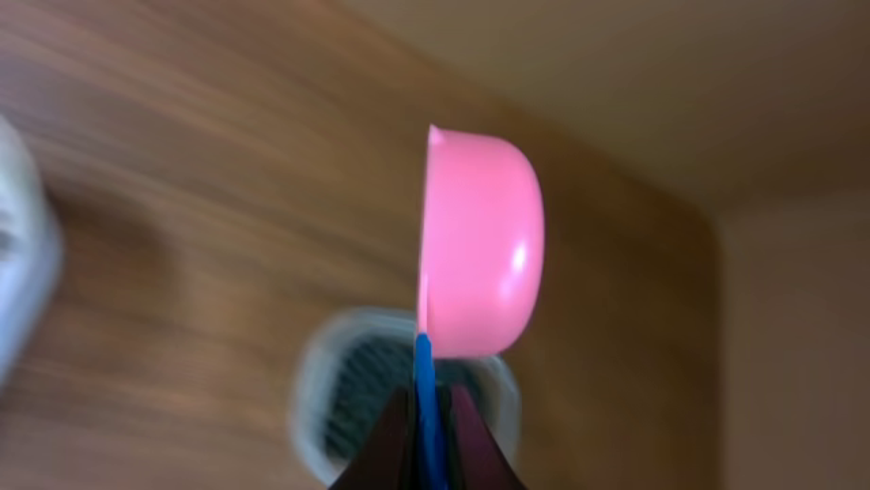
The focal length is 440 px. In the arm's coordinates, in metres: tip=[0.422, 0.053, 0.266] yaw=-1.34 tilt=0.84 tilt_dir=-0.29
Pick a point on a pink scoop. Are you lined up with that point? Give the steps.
Pink scoop: pixel (481, 253)
Spot straight below the gripper: (251, 377)
Error right in the image ≈ 0.011 m
Error up in the image ≈ 0.034 m
Image right, in the arm's axes = (cos(yaw), sin(yaw)) = (cos(-1.34), sin(-1.34)) = (0.229, -0.973)
Image up, in the arm's axes = (-sin(yaw), cos(yaw)) = (0.973, 0.229)
Move = error right × image right + error up × image up = 0.011 × (0.229, -0.973) + 0.034 × (0.973, 0.229) = (0.036, -0.003) m
New position = tip + move = (0.422, 0.053) + (0.036, -0.003) = (0.458, 0.050) m
Distance to move = √(0.036² + (-0.003)²) = 0.036 m
Lined up (within 0.02 m)? 0.036 ≥ 0.02, so no
